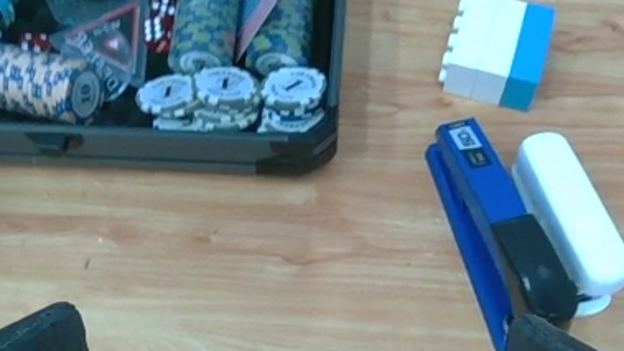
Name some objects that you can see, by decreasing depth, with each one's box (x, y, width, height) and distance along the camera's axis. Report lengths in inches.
1. poker chip: [135, 74, 64, 45], 17.0 in
2. poker chip: [258, 109, 68, 24], 16.9 in
3. poker chip: [193, 66, 67, 46], 16.7 in
4. poker chip: [262, 66, 64, 49], 16.6 in

